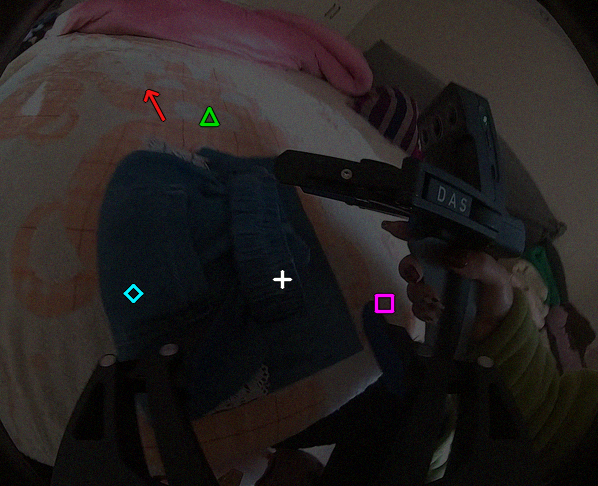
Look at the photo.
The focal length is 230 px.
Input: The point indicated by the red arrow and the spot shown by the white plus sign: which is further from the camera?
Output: point indicated by the red arrow
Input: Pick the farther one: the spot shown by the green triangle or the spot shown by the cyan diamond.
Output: spot shown by the green triangle
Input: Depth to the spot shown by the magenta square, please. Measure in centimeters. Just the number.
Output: 26.5
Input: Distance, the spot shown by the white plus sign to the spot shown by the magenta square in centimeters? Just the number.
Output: 17.0
